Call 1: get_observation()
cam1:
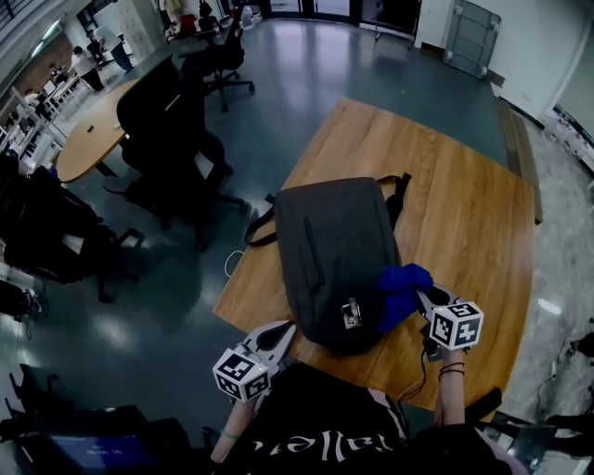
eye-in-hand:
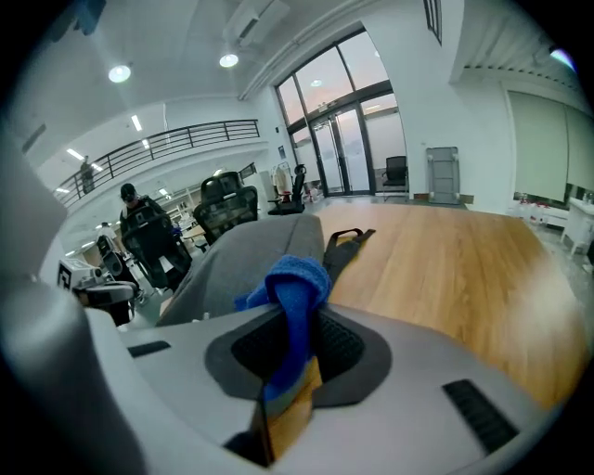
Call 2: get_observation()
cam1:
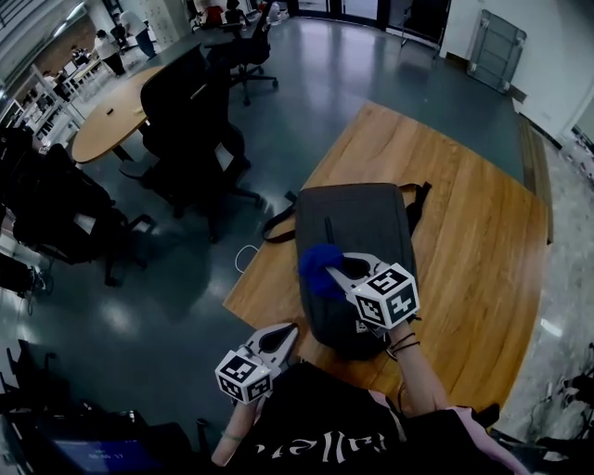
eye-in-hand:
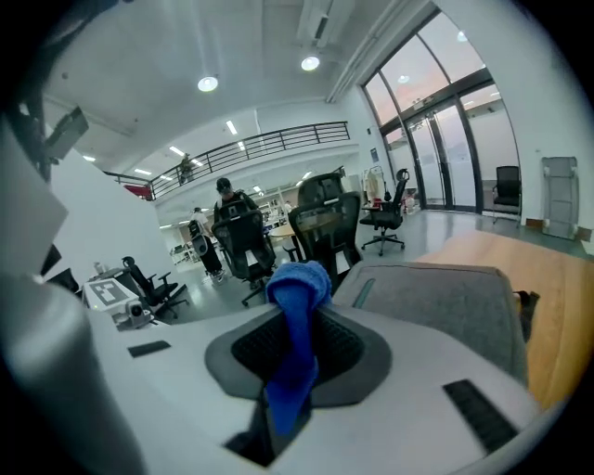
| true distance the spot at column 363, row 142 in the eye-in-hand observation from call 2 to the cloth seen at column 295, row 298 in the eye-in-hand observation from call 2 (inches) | 221.0 |
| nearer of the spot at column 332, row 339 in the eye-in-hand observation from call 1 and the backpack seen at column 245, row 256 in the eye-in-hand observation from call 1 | spot at column 332, row 339 in the eye-in-hand observation from call 1 |
